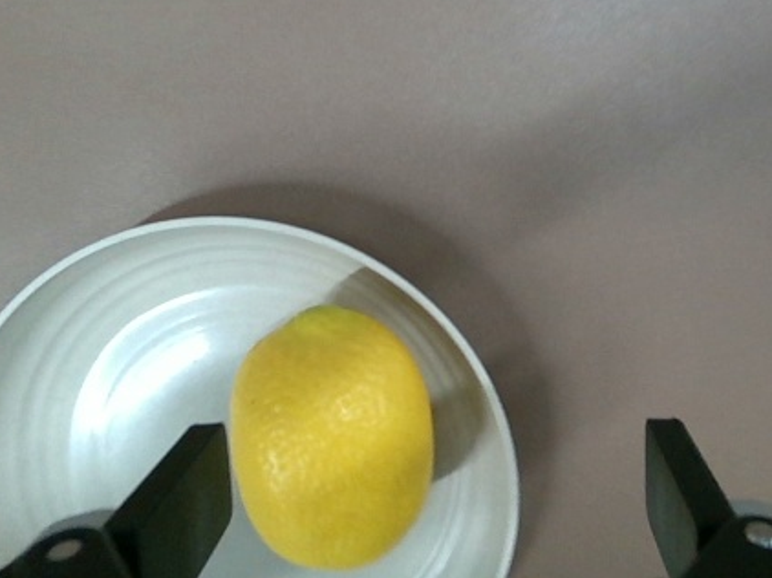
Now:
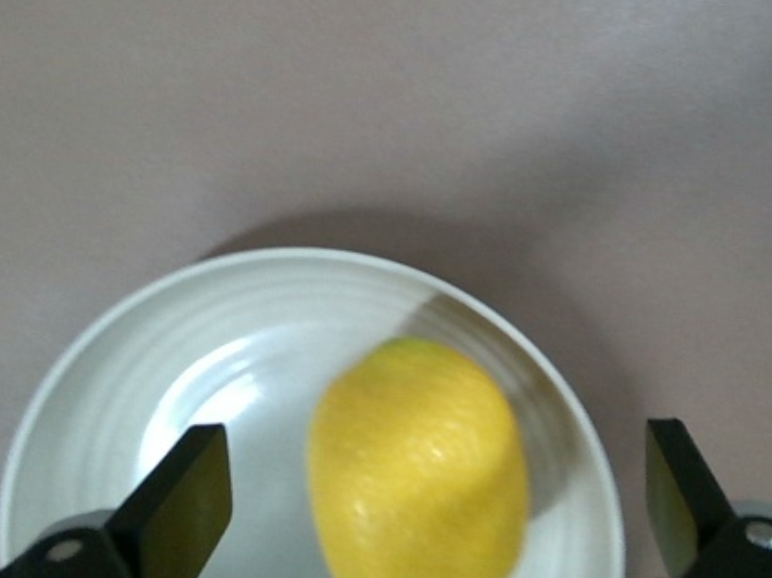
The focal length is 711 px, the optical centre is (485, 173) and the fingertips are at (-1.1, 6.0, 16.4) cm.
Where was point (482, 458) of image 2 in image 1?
[387, 418]
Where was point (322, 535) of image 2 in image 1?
[239, 479]
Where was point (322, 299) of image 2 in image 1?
[259, 265]
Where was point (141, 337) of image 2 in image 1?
[84, 291]
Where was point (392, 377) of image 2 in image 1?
[310, 341]
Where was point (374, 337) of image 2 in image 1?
[304, 303]
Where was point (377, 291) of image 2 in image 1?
[309, 261]
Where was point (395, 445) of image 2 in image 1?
[308, 403]
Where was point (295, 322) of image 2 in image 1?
[232, 285]
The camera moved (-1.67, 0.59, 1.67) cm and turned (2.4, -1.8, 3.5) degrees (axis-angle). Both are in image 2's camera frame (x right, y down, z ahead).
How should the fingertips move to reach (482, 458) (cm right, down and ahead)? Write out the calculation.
Same point in image 1: (387, 418)
Lens distortion: small
Corrected for the turn = (387, 418) rotated by (-2.4, 1.8, -3.5) degrees = (425, 456)
Shift in x = 425 - 482 = -57 px
Pixels from centre = 425 - 485 = -60 px
Depth = (focal length * move right - pixels from centre * move ahead) / shift = (711 * (-1.67) - (-60) * 1.67) / (-57) = (-1187.37 - (-100.2)) / (-57) = -1087.17 / (-57) = 19.1 cm
Right of the camera = (x - centre x) * depth / focal length = (482 - 485) * 19.1 / 711 = -0.1 cm
Down from the camera = (y - centre y) * depth / focal length = (458 - 173) * 19.1 / 711 = 7.7 cm
Offset = (right, down, depth) - fingertips = (-0.1, 7.7, 19.1) - (-1.1, 6.0, 16.4) = (1.0, 1.7, 2.7) cm
Would closing now pinch that exact spot? no
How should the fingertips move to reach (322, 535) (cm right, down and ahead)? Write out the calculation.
Same point in image 1: (239, 479)
Lens distortion: small
Corrected for the turn = (239, 479) rotated by (-2.4, 1.8, -3.5) degrees = (279, 526)
Shift in x = 279 - 322 = -43 px
Pixels from centre = 279 - 485 = -206 px
Depth = (focal length * move right - pixels from centre * move ahead) / shift = (711 * (-1.67) - (-206) * 1.67) / (-43) = (-1187.37 - (-344.02)) / (-43) = -843.35 / (-43) = 19.6 cm
Right of the camera = (x - centre x) * depth / focal length = (322 - 485) * 19.6 / 711 = -4.5 cm
Down from the camera = (y - centre y) * depth / focal length = (535 - 173) * 19.6 / 711 = 10.0 cm
Offset = (right, down, depth) - fingertips = (-4.5, 10.0, 19.6) - (-1.1, 6.0, 16.4) = (-3.4, 4.0, 3.2) cm
Would closing now pinch that exact spot? no
